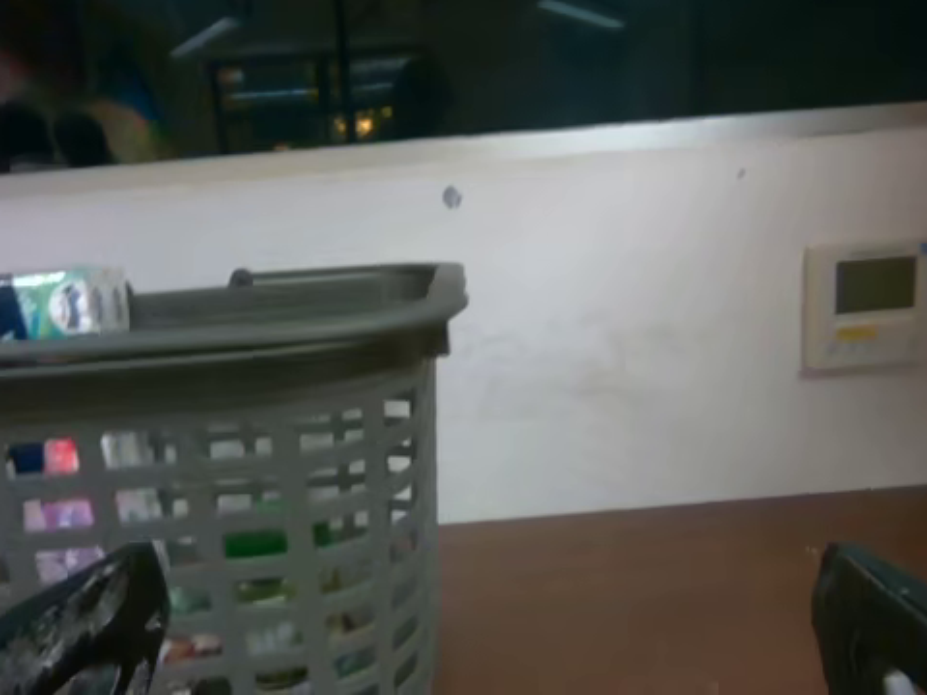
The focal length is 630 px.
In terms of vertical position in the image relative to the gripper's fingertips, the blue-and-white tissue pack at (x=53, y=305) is further up.
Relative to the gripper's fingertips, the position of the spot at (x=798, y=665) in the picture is lower.
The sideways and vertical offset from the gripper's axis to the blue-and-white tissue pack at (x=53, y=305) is 30.1 cm left and 7.9 cm down.
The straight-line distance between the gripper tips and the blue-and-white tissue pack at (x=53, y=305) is 44.6 cm.
